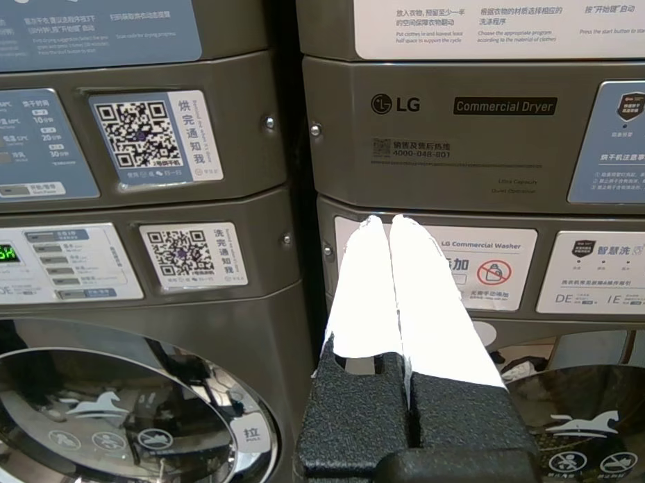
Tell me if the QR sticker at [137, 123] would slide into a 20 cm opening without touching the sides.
Yes

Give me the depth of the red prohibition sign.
46.4 cm

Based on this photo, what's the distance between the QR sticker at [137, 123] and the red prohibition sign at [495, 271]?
37.0 cm

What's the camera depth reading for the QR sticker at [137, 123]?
40.2 cm

